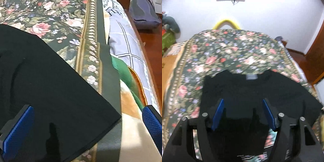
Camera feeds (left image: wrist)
[INFO] extra depth of pixel (133, 19) over pixel (9, 92): 84.3cm
[INFO] the grey bag at (144, 11) z distance from camera: 96.8cm
[INFO] depth reading for pixel (19, 37): 21.7cm
[INFO] pixel (157, 36) range from camera: 108.1cm
[INFO] larger camera distance pixel (50, 117) or pixel (138, 11): pixel (138, 11)
[INFO] pixel (118, 100) distance from viewpoint: 14.7cm
[INFO] straight-line distance pixel (133, 19) to the grey bag at (144, 11): 14.2cm
[INFO] pixel (138, 11)–pixel (9, 92) distance: 123.8cm
